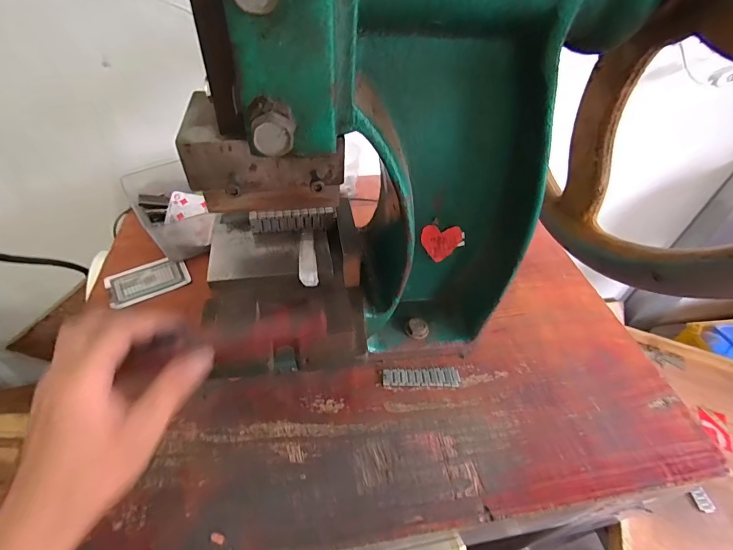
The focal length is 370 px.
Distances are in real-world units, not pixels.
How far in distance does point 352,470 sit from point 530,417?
172mm

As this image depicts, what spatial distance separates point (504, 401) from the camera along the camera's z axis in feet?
1.183

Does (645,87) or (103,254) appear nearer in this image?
(103,254)

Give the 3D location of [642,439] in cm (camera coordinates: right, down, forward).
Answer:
(25.3, 15.1, 34.3)

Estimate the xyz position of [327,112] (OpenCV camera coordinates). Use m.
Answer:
(-0.018, -0.075, 0.173)

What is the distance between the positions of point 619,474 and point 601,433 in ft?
0.121

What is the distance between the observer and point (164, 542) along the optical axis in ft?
0.892

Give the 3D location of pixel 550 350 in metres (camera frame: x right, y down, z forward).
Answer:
(0.197, 0.081, 0.402)

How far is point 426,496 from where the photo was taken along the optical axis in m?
0.300

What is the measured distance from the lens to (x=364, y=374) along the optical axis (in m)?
0.371

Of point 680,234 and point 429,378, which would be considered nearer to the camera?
point 429,378

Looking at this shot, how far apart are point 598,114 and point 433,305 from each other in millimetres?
222

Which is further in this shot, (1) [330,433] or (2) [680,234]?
(2) [680,234]

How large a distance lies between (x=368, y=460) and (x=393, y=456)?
2.2 centimetres

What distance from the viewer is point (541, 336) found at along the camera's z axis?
16.28 inches

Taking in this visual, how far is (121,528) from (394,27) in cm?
38.2

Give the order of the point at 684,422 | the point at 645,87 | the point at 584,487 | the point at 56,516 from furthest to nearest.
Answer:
the point at 645,87
the point at 684,422
the point at 584,487
the point at 56,516

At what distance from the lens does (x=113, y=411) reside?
0.205m

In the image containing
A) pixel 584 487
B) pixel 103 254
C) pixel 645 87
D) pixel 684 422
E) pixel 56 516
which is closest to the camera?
pixel 56 516

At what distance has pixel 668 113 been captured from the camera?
0.792 meters

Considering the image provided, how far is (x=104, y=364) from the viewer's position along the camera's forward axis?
207 millimetres

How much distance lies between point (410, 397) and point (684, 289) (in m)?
0.226

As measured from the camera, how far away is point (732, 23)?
0.645 feet
